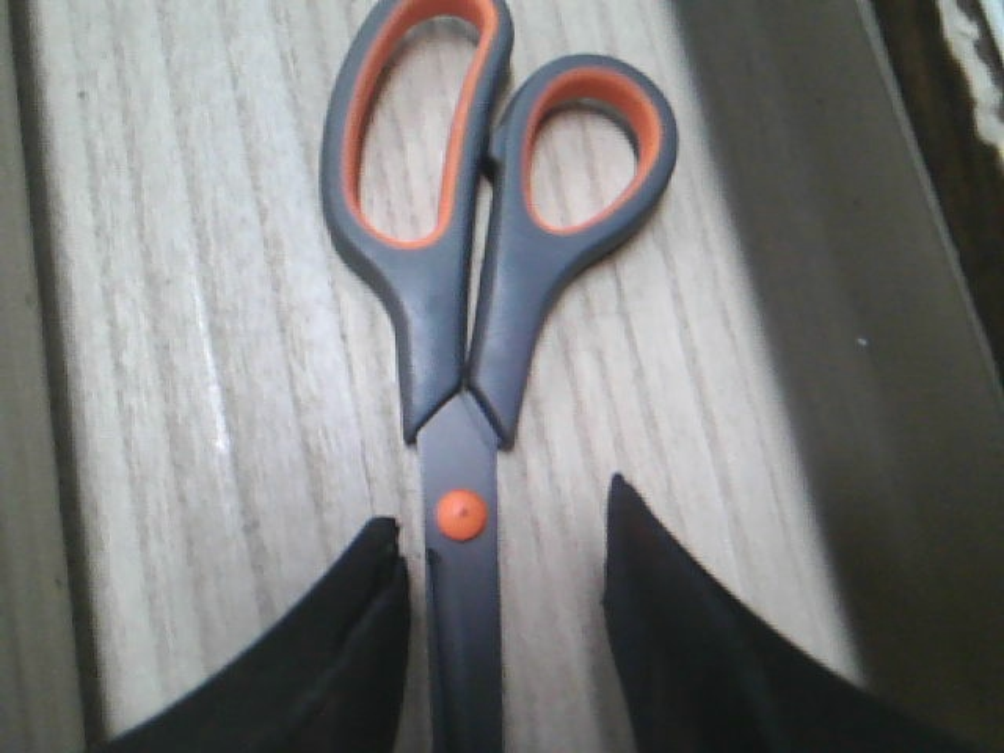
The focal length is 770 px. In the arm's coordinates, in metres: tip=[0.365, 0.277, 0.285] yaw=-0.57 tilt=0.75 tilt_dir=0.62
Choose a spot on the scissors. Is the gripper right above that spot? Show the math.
Scissors: at (461, 396)
Spot straight below the gripper: (449, 584)
Offset right in the image ≈ 0.001 m
Offset up in the image ≈ 0.037 m
Image right, in the arm's axes = (cos(yaw), sin(yaw)) = (cos(-0.57), sin(-0.57)) = (0.842, -0.540)
Image up, in the arm's axes = (-sin(yaw), cos(yaw)) = (0.540, 0.842)
Move = offset right × image right + offset up × image up = 0.001 × (0.842, -0.540) + 0.037 × (0.540, 0.842) = (0.021, 0.031) m
Target = tip + move = (0.365, 0.277) + (0.021, 0.031) = (0.386, 0.308) m
Length of the move = √(0.021² + 0.031²) = 0.037 m
Lined up (within 0.02 m)? 0.037 ≥ 0.02, so no
